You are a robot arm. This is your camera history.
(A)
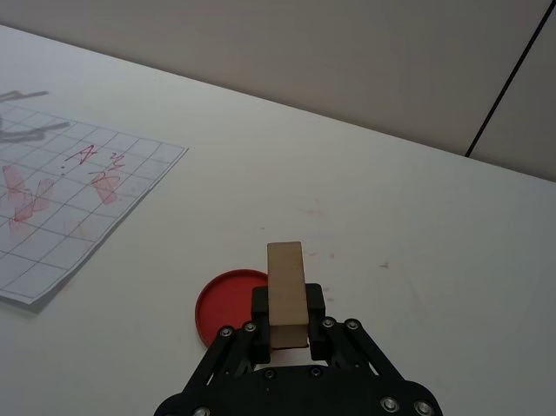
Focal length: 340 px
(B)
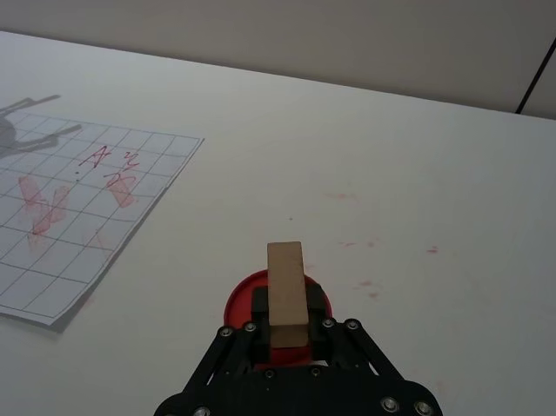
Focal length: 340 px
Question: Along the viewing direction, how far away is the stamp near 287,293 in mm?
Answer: It's roughly 161 mm from the lens.

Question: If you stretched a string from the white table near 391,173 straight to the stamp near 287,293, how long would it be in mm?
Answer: approx 189 mm

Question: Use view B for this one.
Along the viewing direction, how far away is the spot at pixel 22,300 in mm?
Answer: That's 225 mm.

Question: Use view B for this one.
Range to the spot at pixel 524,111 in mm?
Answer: It's about 378 mm away.

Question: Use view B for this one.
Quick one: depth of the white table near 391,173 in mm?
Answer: About 306 mm from the camera.

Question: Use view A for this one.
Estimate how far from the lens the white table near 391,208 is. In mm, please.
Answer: Roughly 338 mm from the viewpoint.

